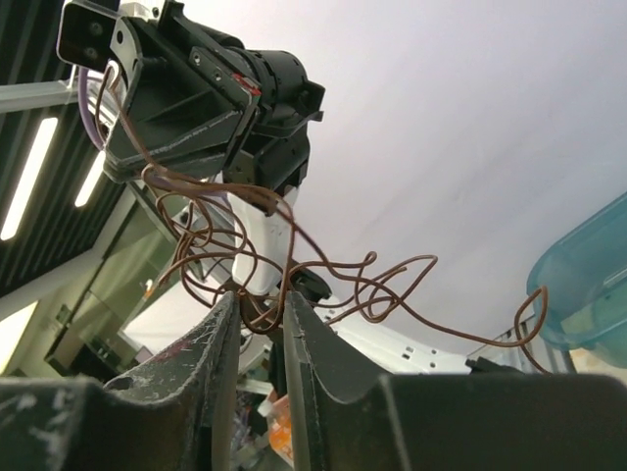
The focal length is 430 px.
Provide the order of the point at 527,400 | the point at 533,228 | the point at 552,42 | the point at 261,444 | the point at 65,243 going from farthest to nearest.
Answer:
the point at 65,243, the point at 261,444, the point at 533,228, the point at 552,42, the point at 527,400

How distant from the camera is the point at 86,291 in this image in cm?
459.9

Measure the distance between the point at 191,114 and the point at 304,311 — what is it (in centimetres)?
15.8

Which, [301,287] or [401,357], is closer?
[401,357]

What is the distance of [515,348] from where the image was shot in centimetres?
71.5

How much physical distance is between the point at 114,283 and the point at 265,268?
14.780 ft

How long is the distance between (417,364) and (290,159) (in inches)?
10.67

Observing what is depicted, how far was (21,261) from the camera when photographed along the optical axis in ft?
11.71

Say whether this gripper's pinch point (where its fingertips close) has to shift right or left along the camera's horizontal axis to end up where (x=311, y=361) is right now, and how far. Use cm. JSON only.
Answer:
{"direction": "right", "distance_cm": 1.7}

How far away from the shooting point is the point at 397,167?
72.4 cm

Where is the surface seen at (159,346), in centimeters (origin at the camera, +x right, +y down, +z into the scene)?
(-131.9, 94.8, 349.7)

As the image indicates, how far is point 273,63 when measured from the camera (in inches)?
12.33

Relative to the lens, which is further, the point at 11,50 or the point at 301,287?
the point at 11,50

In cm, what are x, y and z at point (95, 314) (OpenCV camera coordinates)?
(-248.8, 89.9, 460.7)

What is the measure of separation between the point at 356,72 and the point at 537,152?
0.980 feet

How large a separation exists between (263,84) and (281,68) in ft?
0.12

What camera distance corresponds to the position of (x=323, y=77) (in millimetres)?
703

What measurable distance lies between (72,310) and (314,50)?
501.5cm

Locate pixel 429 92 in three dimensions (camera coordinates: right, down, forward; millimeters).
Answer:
(176, -219, 667)

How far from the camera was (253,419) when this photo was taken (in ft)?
10.75

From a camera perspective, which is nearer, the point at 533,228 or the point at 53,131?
the point at 533,228

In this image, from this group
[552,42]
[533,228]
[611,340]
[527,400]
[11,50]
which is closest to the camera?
[527,400]

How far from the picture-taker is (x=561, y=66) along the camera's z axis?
0.61 meters

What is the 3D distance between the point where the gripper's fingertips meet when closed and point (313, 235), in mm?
672

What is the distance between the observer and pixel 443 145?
69.1 cm

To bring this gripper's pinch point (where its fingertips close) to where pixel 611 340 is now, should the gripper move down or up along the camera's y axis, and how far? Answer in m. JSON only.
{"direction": "down", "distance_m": 0.094}

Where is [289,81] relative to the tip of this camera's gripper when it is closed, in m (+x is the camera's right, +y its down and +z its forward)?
(-0.001, -0.138, 0.175)
